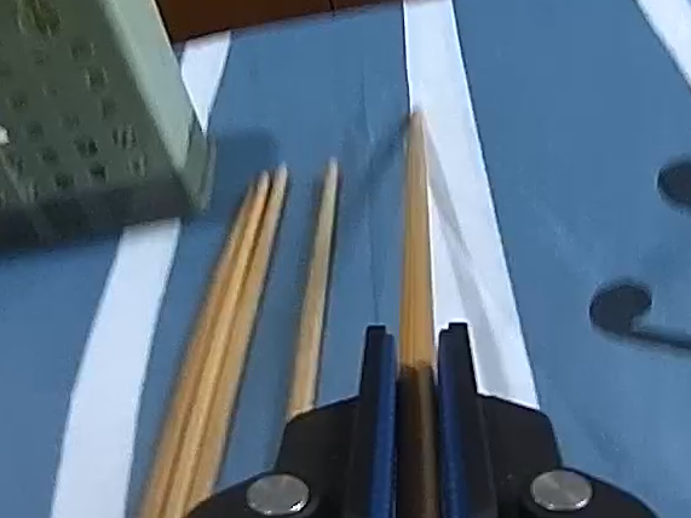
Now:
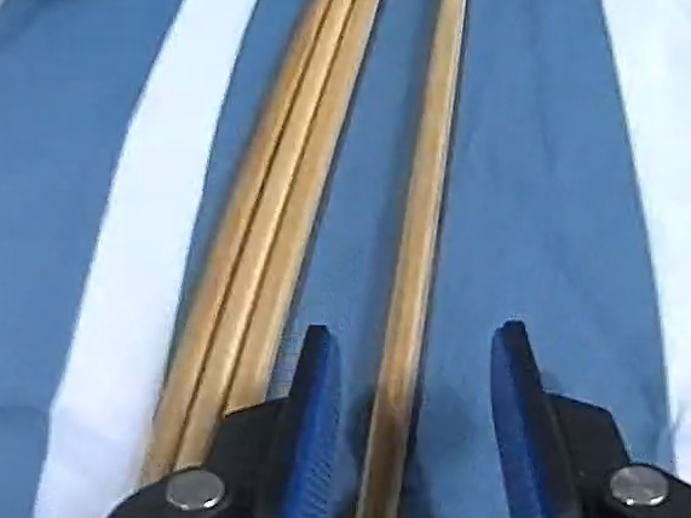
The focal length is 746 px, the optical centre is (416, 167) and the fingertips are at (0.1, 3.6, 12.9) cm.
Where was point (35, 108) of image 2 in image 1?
out of view
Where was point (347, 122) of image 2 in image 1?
[236, 405]
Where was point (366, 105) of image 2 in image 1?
[249, 390]
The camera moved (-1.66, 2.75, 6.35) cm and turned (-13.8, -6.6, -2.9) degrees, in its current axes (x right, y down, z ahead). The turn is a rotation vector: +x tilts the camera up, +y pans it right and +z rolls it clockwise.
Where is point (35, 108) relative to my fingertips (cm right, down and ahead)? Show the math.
Same point in image 1: out of view, so can't triangulate
Estimated depth ~ 22.0 cm
Right of the camera ~ -12.4 cm
Down from the camera ~ -1.9 cm
From the fingertips = (right, down, depth) - fingertips = (-12.4, -1.9, 22.0) - (0.1, 3.6, 12.9) = (-12.5, -5.5, 9.1) cm
Between the fingers? no
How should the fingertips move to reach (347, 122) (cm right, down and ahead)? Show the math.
Same point in image 1: (236, 405)
Lens distortion: too large to triangulate
Estimated depth ~ 18.5 cm
Right of the camera = (x - centre x) * depth / focal length = (347 - 416) * 18.5 / 746 = -1.7 cm
Down from the camera = (y - centre y) * depth / focal length = (122 - 167) * 18.5 / 746 = -1.1 cm
From the fingertips = (right, down, depth) - fingertips = (-1.7, -1.1, 18.5) - (0.1, 3.6, 12.9) = (-1.8, -4.7, 5.6) cm
Between the fingers? no
